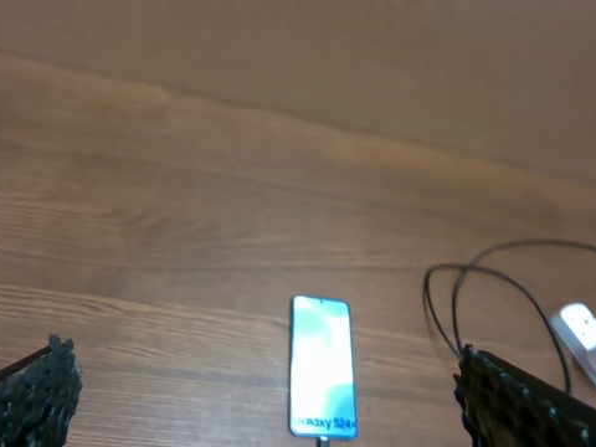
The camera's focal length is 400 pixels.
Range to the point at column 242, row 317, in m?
Roughly 0.479 m from the viewpoint.
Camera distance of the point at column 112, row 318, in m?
The depth is 0.432 m.
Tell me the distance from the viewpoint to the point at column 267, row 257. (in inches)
Close to 21.1 in.
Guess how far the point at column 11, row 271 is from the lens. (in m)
I'd estimate 0.426 m.
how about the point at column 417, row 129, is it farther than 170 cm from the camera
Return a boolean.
false
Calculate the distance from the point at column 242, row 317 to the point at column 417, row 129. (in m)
~0.483 m
